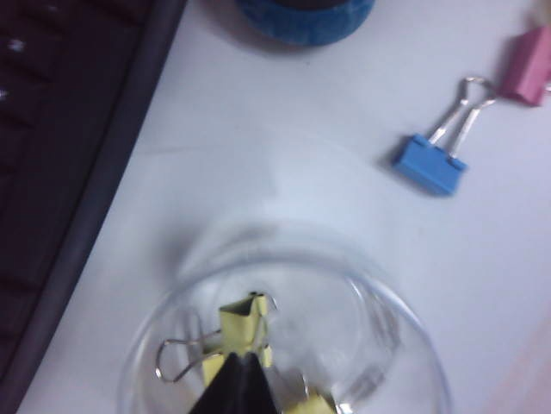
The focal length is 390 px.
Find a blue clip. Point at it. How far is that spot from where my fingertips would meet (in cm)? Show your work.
Where the fingertips would meet: at (244, 365), depth ≈ 9.5 cm
Blue clip: at (435, 168), depth ≈ 15.7 cm
Forward = object depth - fingertip depth = 15.7 - 9.5 = 6.2 cm
Right of the fingertips ≈ 7.0 cm
Down from the fingertips ≈ -5.4 cm
Distance = √(forward² + right² + down²) = √(6.2² + 7.0² + (-5.4)²) = 10.8 cm
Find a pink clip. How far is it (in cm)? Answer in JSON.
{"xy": [529, 73], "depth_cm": 14.9}
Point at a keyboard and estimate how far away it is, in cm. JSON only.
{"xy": [81, 60], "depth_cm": 14.4}
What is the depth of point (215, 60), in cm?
16.4
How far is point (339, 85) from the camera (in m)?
0.162
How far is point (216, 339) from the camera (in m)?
0.180
